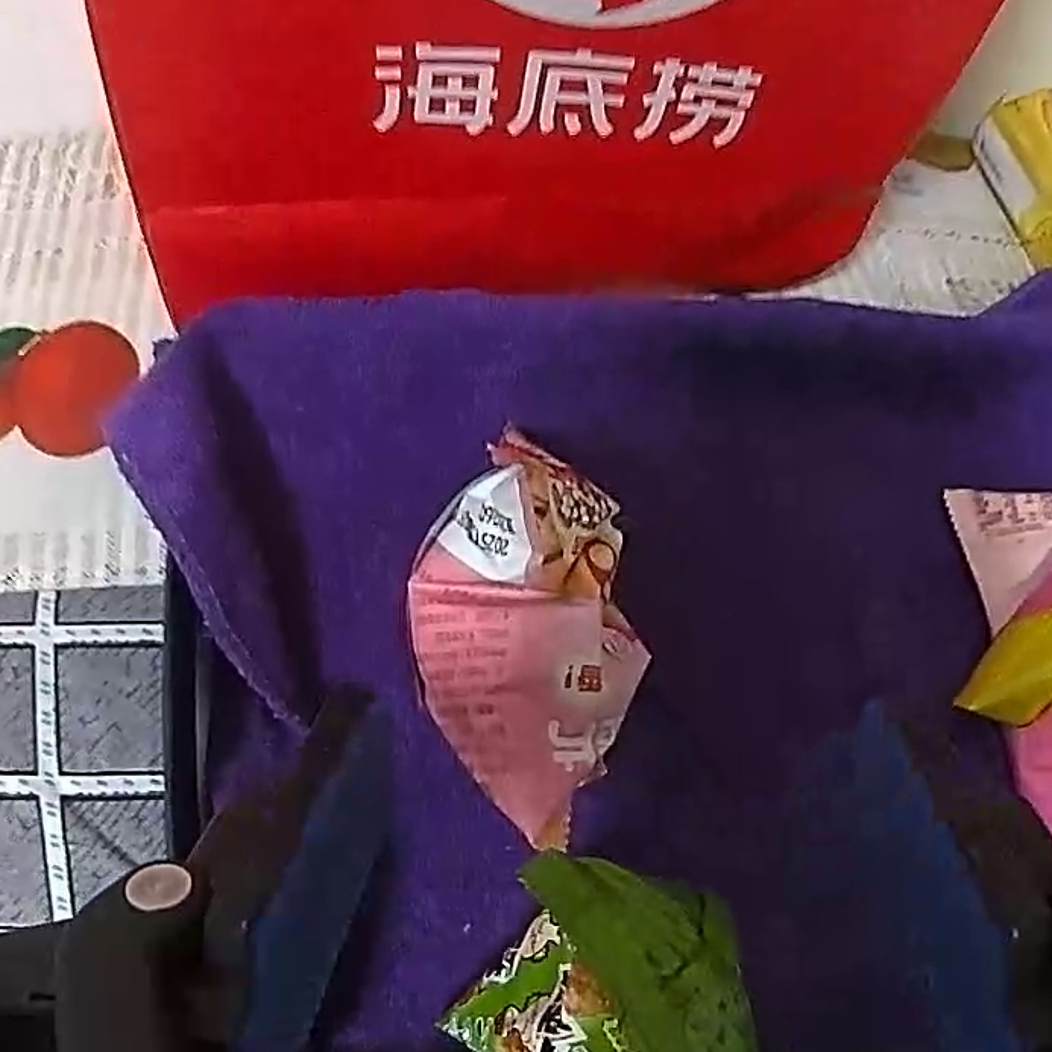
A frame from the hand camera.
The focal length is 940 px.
<question>in this photo, which way does the pink packet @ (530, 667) have to slide to end up at the purple cloth @ (774, 454): right or left?</question>
<answer>Right</answer>
<question>If the fingers spread to 0.04m, is the pink packet too wide for them? Write 1 for yes and 0 for no.</question>
<answer>1</answer>
<question>The pink packet is the goal; which way does the purple cloth @ (774, 454) move relative to the camera: farther or closer?</question>
<answer>Closer</answer>
<question>Starting from the pink packet, which way in the image do you go to reach the purple cloth @ (774, 454): up or down?</question>
<answer>Up</answer>
